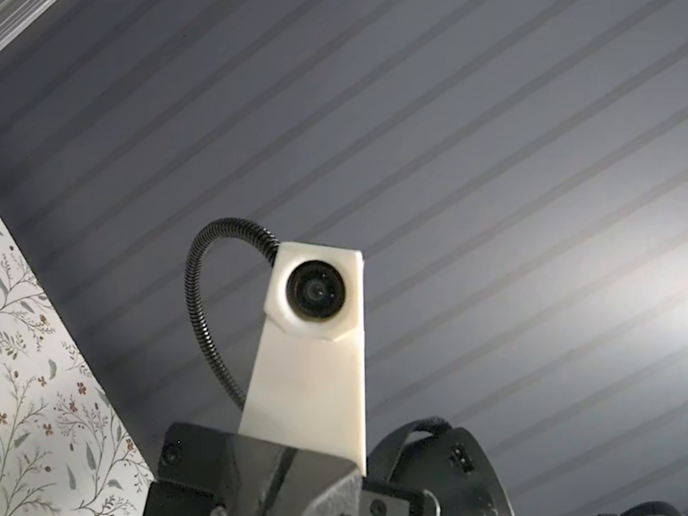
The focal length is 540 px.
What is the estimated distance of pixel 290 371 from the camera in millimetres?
204

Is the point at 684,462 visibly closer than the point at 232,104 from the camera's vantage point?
No

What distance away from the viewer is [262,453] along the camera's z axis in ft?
0.57

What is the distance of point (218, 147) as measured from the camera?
67.8 centimetres

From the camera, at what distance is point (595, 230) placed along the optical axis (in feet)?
2.33

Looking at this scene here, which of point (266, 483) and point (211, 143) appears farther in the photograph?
point (211, 143)

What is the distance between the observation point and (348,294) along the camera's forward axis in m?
0.20

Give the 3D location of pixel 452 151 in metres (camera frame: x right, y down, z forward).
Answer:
(0.120, -0.119, 0.692)

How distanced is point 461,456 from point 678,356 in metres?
0.56

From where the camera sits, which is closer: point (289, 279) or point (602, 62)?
point (289, 279)

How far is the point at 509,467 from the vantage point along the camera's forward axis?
2.423 feet

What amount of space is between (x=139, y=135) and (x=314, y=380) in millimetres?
569

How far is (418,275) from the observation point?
0.71 meters

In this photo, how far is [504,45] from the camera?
2.235 ft

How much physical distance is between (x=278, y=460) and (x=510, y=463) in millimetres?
632

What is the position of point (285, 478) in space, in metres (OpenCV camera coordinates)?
(-0.019, 0.061, 0.159)

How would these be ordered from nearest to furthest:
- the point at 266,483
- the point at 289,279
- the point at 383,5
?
1. the point at 266,483
2. the point at 289,279
3. the point at 383,5

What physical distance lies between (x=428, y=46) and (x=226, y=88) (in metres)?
0.25

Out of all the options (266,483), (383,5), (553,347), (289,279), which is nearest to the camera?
(266,483)

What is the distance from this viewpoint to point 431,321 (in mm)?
715

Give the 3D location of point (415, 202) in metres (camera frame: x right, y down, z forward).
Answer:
(0.079, -0.064, 0.697)

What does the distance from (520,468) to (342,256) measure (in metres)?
0.63

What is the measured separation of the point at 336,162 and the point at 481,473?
47.3cm
